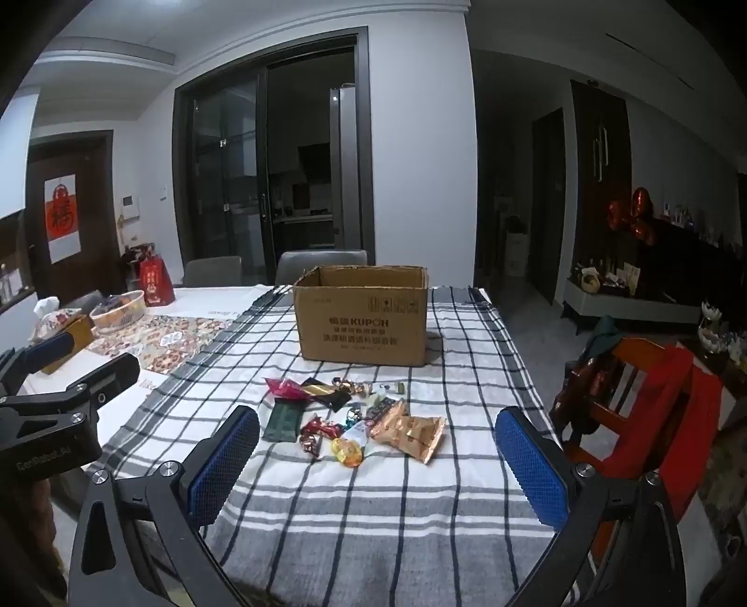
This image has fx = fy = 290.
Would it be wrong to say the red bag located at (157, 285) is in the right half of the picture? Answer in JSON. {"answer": "yes"}
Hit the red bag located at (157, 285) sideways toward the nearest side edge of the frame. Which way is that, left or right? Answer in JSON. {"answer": "left"}
